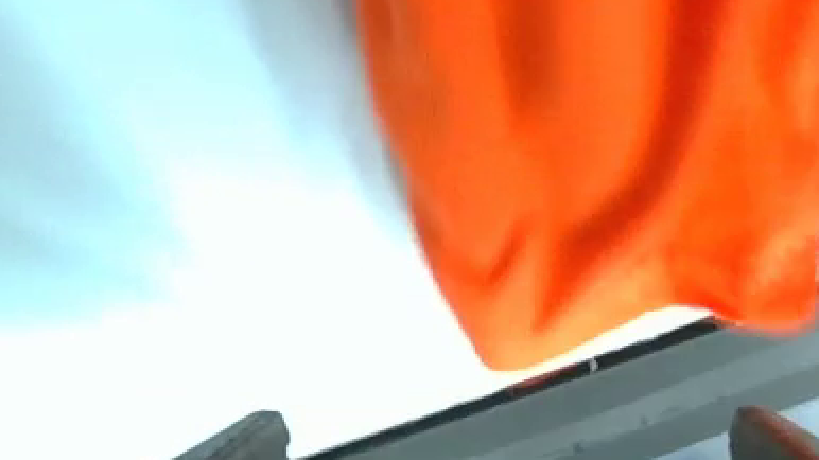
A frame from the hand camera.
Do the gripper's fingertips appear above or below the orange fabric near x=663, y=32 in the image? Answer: Below.
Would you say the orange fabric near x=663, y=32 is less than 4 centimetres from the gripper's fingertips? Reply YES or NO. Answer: NO.
